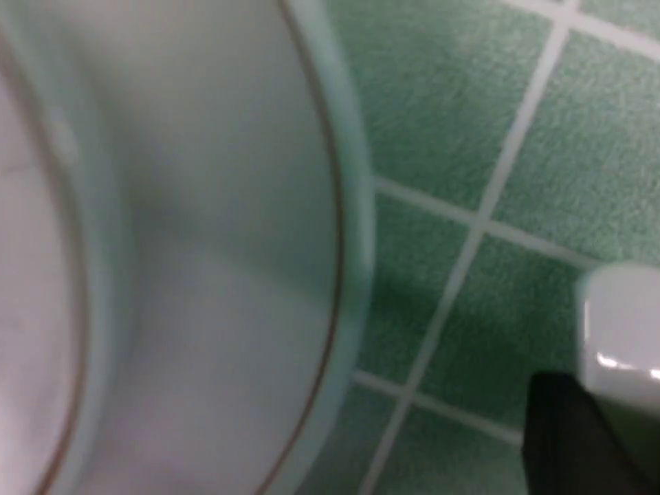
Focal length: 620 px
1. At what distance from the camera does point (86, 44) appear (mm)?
Close to 117 millimeters.
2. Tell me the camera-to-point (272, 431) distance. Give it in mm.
Roughly 121 millimeters from the viewpoint.
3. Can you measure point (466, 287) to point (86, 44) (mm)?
The distance is about 82 millimeters.
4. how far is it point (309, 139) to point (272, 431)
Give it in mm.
My estimate is 56 millimeters.
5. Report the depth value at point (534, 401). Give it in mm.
About 101 millimeters from the camera.
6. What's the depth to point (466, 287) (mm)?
It's roughly 117 millimeters from the lens.
